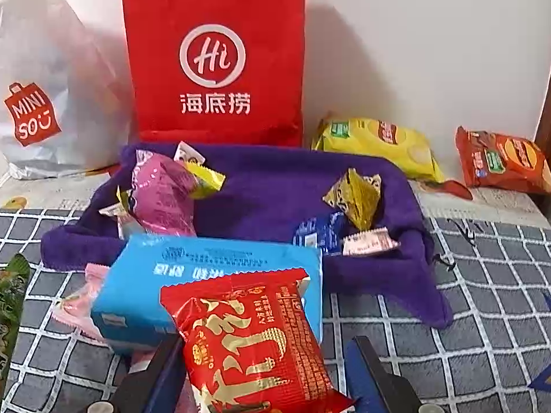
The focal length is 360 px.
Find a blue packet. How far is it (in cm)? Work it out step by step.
Pixel: (321, 231)
Endpoints: (296, 228), (339, 233)
Size in pixels = sqrt((339 - 296)^2 + (233 - 228)^2) = 43 px
True size: about 4.1 cm
Depth = focal length * true size / size in pixels = 360 * 4.1 / 43 = 34.3 cm
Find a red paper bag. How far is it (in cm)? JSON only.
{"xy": [216, 40], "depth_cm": 37.5}
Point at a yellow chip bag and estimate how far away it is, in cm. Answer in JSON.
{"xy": [366, 136], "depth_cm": 46.7}
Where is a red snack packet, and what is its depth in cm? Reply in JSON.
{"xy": [254, 360], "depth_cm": 9.8}
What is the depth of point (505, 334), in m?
0.261
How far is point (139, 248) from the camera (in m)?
0.259
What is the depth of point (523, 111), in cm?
48.7
